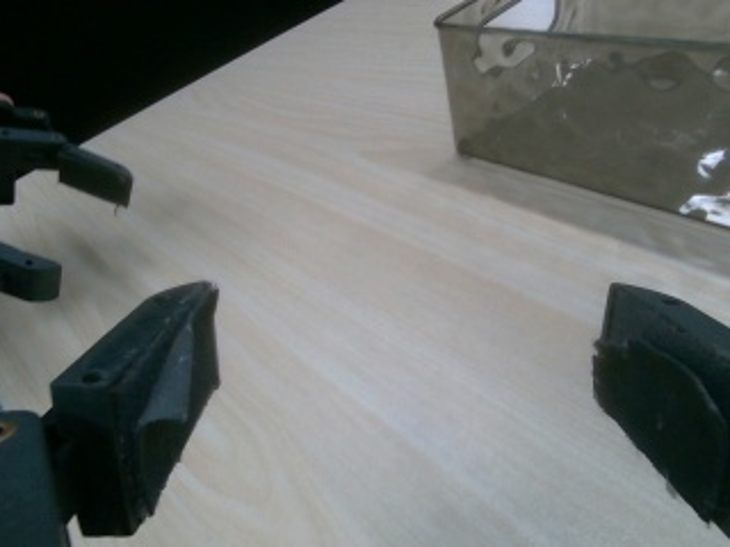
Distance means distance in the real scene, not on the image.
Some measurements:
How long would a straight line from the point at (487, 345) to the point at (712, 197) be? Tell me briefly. 0.111 metres or so.
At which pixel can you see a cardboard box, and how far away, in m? I don't see a cardboard box.
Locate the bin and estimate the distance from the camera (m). (633, 137), 0.210 metres
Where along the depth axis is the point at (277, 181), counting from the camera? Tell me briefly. It's 0.330 metres away.
